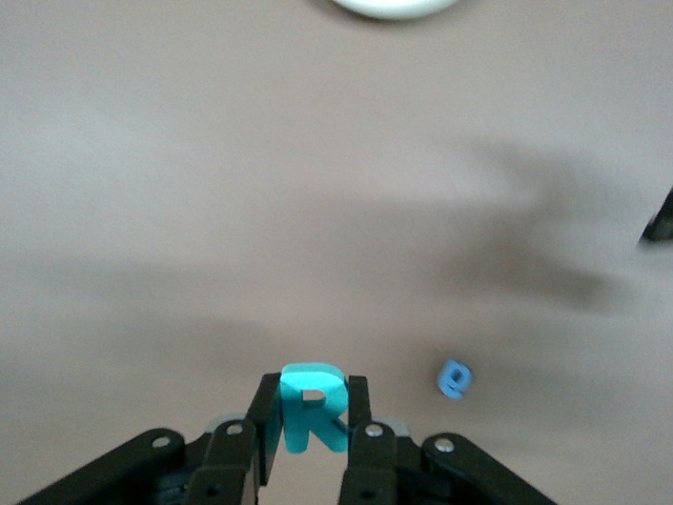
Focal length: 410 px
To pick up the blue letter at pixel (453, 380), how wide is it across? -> 3.0 centimeters
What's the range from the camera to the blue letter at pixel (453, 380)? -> 38.2 centimeters
